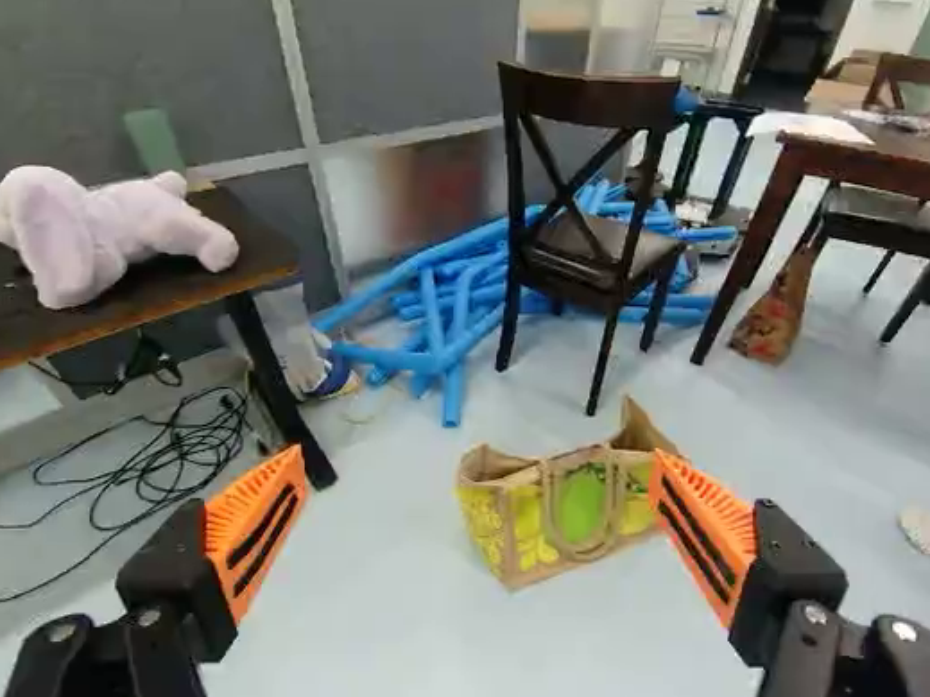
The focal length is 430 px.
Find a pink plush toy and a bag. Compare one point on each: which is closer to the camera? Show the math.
Pink plush toy: at (77, 237), depth ≈ 60.8 cm
Bag: at (767, 332), depth ≈ 151.8 cm
Comparison: 60.8 < 151.8
Answer: pink plush toy
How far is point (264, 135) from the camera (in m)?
1.170
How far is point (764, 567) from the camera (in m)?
0.114
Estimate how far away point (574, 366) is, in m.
1.563
